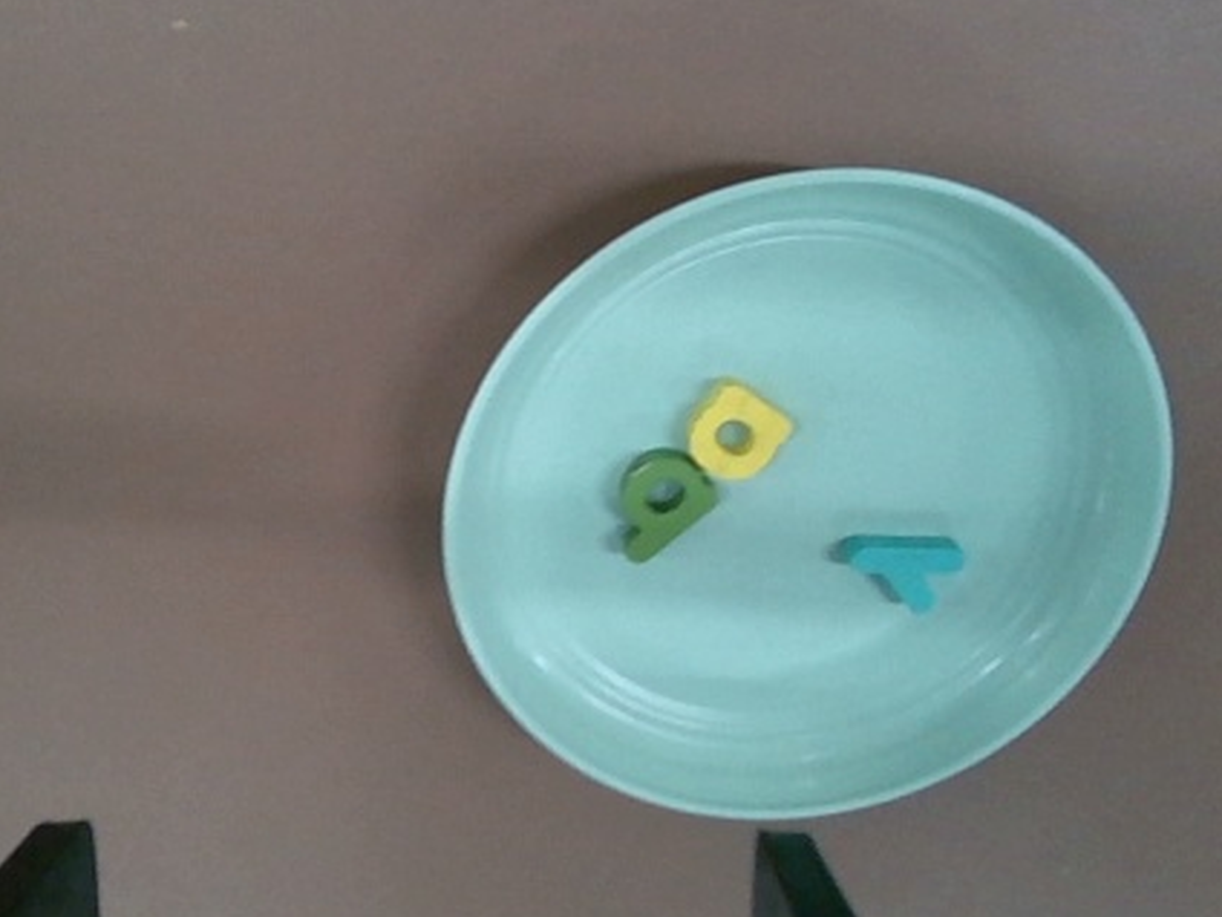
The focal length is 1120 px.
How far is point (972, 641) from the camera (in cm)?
34.0
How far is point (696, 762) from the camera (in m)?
0.350
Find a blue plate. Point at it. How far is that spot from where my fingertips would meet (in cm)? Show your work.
Where the fingertips would meet: pixel (435, 855), depth ≈ 16.4 cm
Blue plate: pixel (966, 379), depth ≈ 31.1 cm
Ahead = object depth - fingertip depth = 31.1 - 16.4 = 14.7 cm
Right of the fingertips ≈ 13.9 cm
Down from the fingertips ≈ -7.9 cm
Straight-line distance = √(ahead² + right² + down²) = √(14.7² + 13.9² + (-7.9)²) = 21.7 cm
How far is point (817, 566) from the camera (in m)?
0.336
